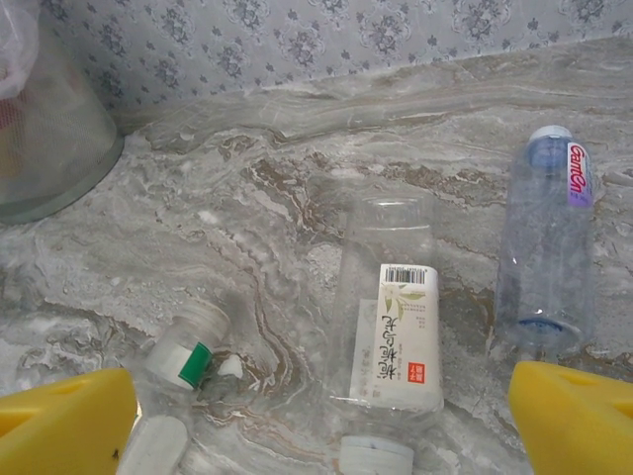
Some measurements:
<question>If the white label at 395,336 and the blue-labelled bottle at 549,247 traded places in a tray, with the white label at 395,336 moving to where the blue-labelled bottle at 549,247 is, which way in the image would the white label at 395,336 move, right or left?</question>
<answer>Right.</answer>
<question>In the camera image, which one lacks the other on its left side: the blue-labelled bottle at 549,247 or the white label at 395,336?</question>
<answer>The white label.</answer>
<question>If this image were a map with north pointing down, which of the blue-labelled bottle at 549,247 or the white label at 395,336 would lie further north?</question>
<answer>The white label.</answer>
